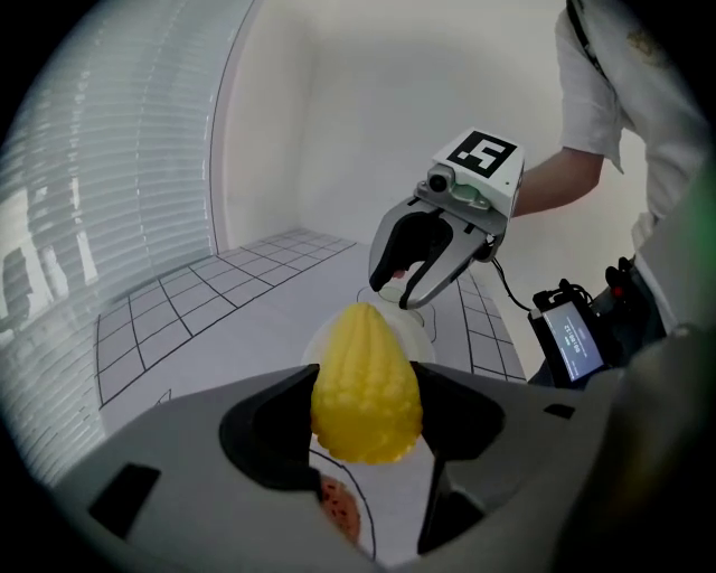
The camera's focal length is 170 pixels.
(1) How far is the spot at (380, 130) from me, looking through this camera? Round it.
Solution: 37 cm
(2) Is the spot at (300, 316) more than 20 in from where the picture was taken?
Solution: no
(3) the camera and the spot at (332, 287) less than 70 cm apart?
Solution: yes
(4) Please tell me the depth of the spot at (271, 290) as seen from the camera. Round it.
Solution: 24 cm
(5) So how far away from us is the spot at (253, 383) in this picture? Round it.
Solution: 6 cm
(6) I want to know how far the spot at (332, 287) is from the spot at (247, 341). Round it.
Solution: 15 cm
